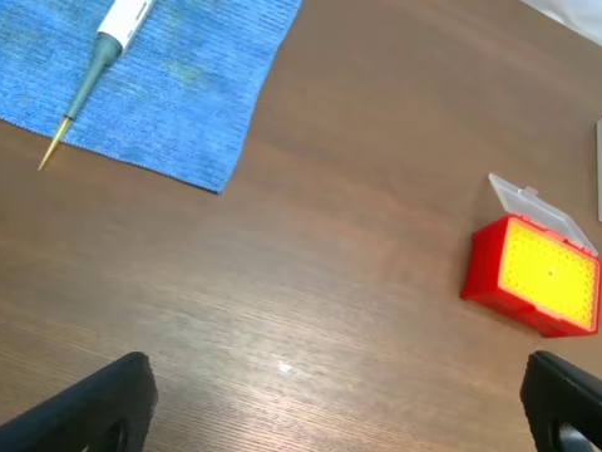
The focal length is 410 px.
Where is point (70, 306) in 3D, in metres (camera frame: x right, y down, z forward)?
(-0.175, 0.062, 0.322)

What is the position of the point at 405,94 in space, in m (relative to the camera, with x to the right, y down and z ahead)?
(0.127, -0.158, 0.484)

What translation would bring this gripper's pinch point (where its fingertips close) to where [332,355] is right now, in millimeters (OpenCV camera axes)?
(22, 80, 266)

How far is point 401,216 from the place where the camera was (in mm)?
428

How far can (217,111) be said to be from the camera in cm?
40.4

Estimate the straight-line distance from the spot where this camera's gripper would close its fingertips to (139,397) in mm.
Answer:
44

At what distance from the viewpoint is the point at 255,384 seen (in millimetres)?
338

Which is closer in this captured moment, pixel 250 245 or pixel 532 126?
pixel 250 245

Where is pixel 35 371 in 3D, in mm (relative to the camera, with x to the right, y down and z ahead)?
(-190, 104, 304)

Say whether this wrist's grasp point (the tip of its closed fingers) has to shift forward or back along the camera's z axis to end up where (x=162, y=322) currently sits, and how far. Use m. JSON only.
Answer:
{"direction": "forward", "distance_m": 0.239}

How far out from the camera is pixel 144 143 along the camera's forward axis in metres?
0.376

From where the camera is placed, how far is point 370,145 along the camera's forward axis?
1.463 feet

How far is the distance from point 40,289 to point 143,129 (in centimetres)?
15.7

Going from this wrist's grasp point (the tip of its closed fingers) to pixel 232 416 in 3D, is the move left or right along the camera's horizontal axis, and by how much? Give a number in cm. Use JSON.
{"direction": "left", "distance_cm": 6.1}

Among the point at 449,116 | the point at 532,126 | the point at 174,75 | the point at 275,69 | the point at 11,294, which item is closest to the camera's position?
the point at 11,294

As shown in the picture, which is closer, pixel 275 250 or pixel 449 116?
pixel 275 250

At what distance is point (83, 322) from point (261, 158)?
8.13 inches

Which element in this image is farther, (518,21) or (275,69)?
(518,21)

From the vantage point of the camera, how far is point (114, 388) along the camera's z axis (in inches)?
3.43

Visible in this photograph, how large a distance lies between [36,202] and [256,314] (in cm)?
19.8

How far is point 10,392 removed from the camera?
0.297m

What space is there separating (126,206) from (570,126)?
0.581 metres

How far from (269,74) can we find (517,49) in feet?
1.270

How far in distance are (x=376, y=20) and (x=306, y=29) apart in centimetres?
10.2

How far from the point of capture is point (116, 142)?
0.370m

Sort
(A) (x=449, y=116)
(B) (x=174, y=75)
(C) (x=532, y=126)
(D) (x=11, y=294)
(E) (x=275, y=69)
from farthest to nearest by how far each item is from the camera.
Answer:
1. (C) (x=532, y=126)
2. (A) (x=449, y=116)
3. (E) (x=275, y=69)
4. (B) (x=174, y=75)
5. (D) (x=11, y=294)

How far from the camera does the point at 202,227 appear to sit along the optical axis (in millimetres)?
368
